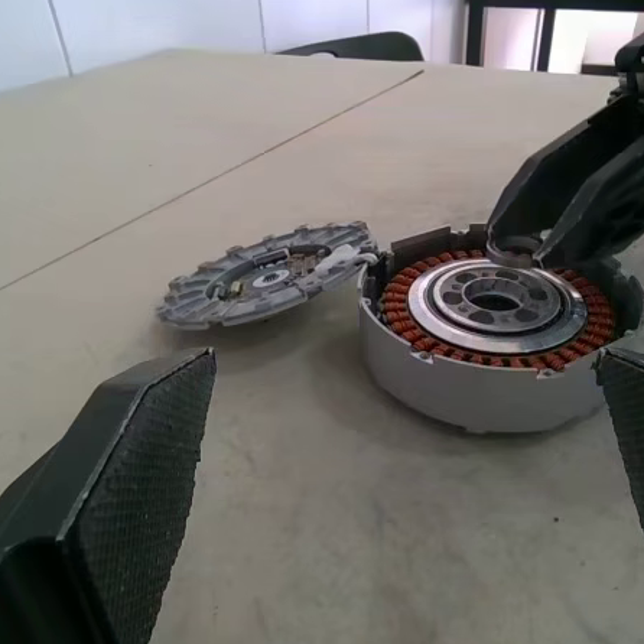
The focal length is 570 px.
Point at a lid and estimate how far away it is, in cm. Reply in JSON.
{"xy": [262, 279], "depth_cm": 23.3}
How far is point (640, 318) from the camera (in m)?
0.18
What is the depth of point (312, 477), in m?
0.17
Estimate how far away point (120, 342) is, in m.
0.23
